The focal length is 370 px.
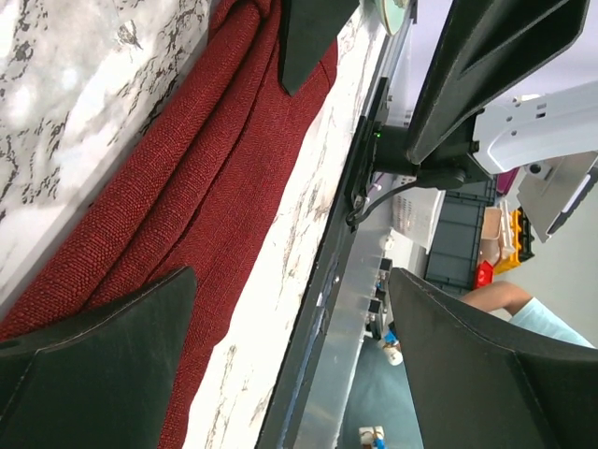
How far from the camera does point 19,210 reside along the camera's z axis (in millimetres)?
93

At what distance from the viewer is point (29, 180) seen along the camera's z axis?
0.308 ft

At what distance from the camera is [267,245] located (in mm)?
249

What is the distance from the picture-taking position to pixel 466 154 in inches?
15.64

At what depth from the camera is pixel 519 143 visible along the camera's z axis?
36.4 cm

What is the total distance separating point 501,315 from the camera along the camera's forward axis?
1.009 meters

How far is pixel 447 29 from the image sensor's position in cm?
12.6

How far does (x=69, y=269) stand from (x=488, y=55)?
15.7 cm

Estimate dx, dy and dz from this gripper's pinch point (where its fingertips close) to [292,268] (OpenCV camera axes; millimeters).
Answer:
(-1, 15, 160)

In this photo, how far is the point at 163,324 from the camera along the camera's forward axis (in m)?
0.122

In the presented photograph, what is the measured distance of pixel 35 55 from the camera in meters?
0.090

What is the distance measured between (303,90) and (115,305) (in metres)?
0.165

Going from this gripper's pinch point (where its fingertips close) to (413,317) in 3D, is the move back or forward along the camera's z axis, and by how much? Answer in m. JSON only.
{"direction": "back", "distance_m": 0.035}

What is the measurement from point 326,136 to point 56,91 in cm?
24.8

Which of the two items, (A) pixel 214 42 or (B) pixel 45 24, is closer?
(B) pixel 45 24

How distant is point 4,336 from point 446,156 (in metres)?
0.417

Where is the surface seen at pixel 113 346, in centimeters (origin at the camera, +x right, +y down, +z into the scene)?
(-4.7, 2.9, 9.1)

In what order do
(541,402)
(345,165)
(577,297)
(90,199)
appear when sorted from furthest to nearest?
(577,297)
(345,165)
(90,199)
(541,402)

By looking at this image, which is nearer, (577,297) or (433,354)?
(433,354)

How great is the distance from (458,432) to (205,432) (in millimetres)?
179

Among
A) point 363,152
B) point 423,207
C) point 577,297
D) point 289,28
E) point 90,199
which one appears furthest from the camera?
point 577,297

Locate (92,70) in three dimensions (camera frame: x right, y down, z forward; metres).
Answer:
(-0.060, -0.046, 0.104)

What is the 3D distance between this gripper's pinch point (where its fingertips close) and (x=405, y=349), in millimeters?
53

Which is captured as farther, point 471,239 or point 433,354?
point 471,239

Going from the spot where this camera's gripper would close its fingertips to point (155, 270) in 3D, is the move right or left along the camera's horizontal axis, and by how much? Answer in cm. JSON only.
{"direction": "left", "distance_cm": 4.5}

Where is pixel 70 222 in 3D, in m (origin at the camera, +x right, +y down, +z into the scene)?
(-0.068, -0.002, 0.107)

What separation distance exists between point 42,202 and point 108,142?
2.7 centimetres
